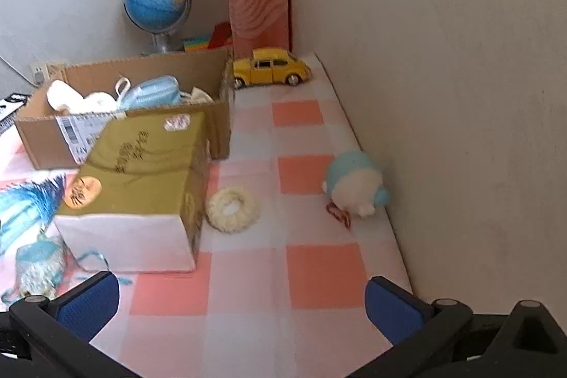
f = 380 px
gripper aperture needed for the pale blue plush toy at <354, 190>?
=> Around 4.5 centimeters
